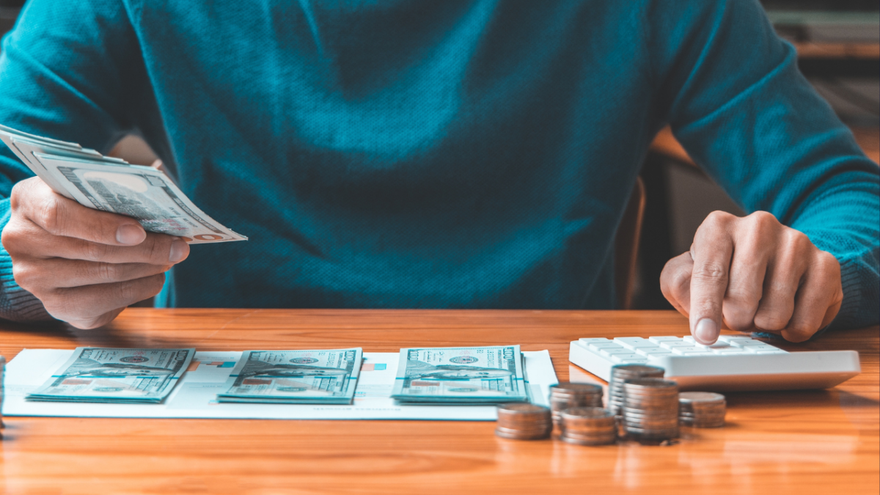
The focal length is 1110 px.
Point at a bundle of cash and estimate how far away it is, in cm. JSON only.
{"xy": [115, 375], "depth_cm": 69.7}
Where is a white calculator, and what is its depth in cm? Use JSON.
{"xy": [719, 362], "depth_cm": 65.4}
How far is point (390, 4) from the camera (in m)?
1.03
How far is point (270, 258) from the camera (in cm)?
103.5
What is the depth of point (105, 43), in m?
1.03
